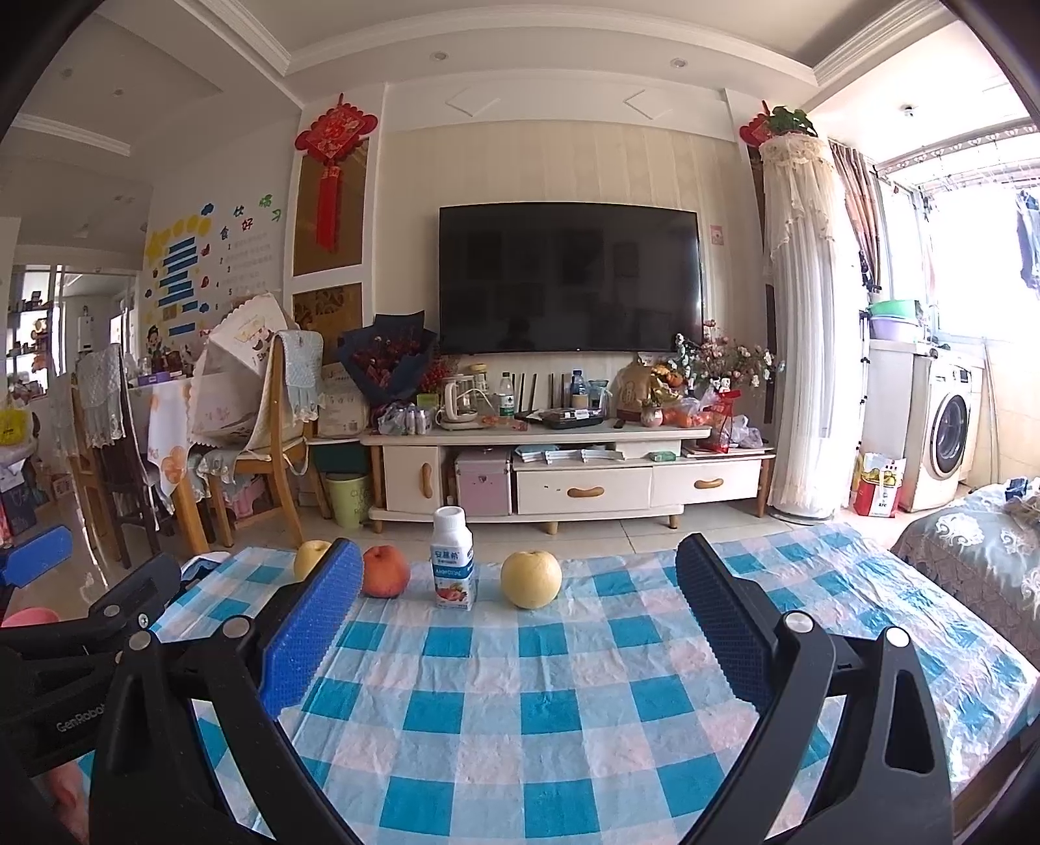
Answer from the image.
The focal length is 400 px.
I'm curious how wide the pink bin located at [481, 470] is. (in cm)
approx. 21cm
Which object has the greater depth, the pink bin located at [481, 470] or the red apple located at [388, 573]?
the pink bin
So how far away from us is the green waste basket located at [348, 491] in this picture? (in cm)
approx. 166cm
